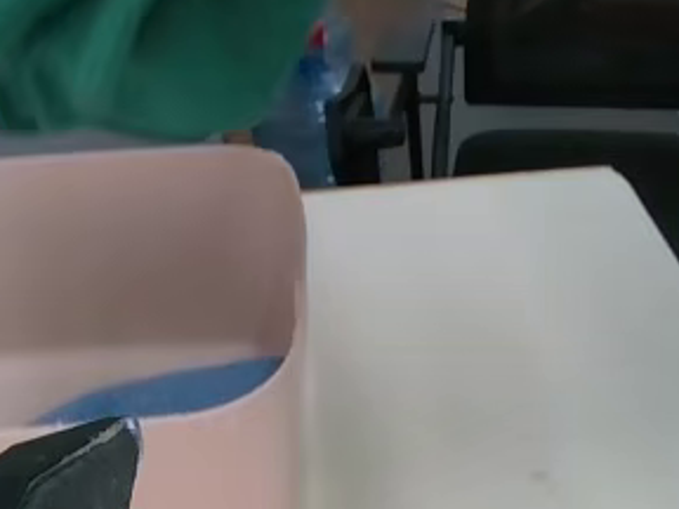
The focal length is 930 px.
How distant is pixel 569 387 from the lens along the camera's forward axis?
1.284 ft

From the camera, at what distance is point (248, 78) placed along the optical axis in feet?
0.80

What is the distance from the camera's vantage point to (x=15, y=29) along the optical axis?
0.21 m

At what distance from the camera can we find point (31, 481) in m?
0.07

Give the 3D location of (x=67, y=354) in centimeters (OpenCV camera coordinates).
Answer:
(-12.1, 4.5, 42.3)

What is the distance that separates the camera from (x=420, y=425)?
37.8cm

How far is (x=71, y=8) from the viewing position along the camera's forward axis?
21.5cm

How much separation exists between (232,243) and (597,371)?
0.17 meters

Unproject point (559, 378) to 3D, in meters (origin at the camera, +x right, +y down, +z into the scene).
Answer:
(0.095, 0.053, 0.397)

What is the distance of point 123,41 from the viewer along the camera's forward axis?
212 millimetres

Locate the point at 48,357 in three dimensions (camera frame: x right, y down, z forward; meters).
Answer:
(-0.130, 0.047, 0.423)

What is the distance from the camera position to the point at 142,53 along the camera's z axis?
230 millimetres

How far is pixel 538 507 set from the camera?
0.33m
